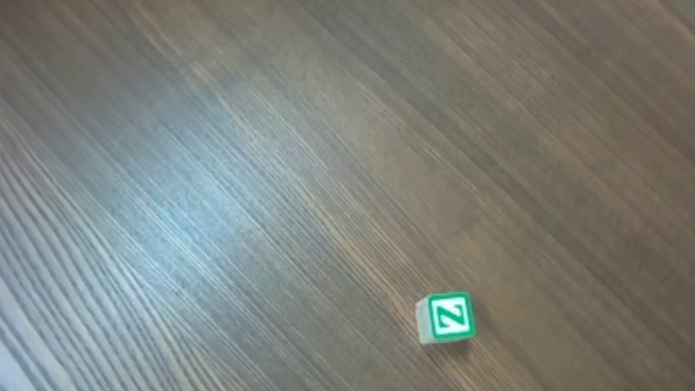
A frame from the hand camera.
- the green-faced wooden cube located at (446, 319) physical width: 1.4 inches
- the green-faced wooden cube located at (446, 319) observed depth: 15.0 inches
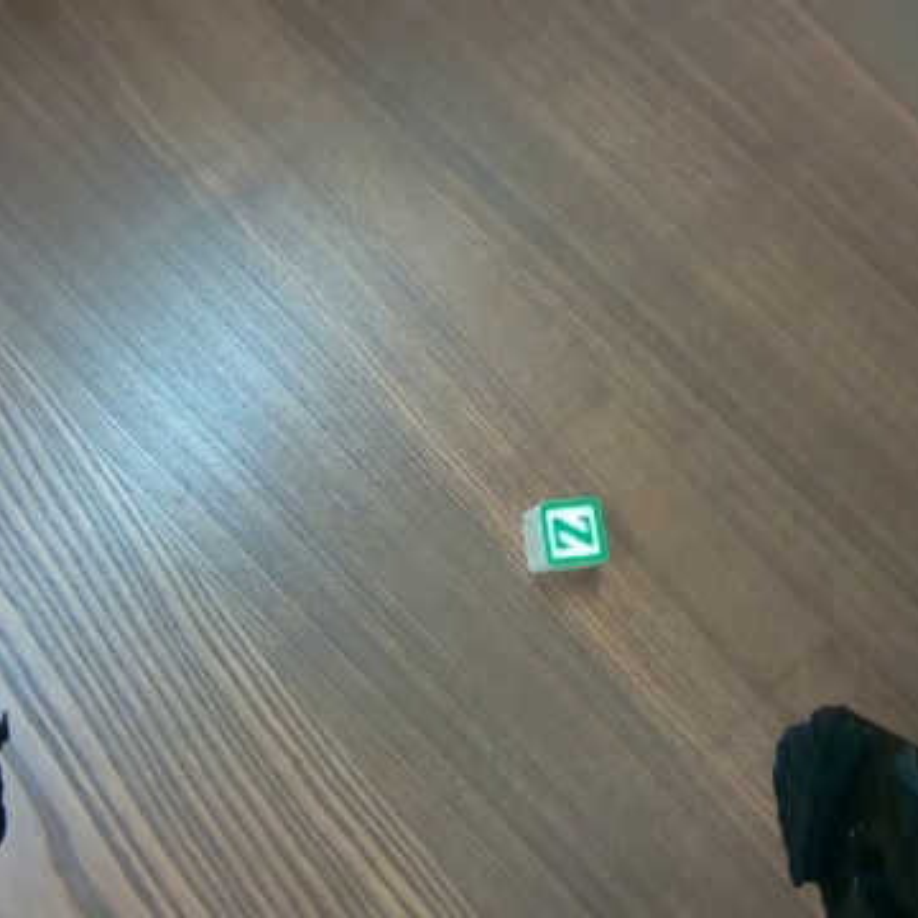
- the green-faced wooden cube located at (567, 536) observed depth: 15.1 inches
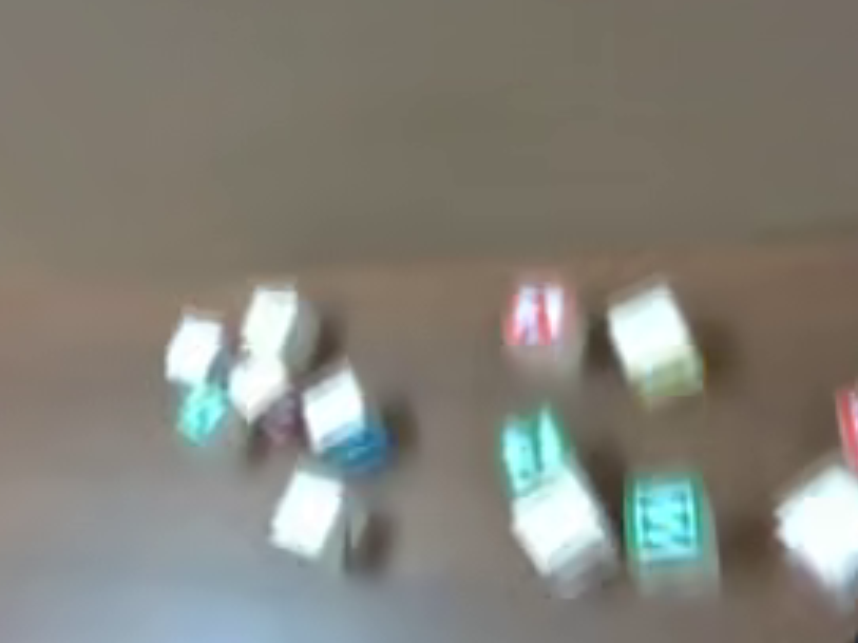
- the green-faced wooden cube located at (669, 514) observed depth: 15.6 inches
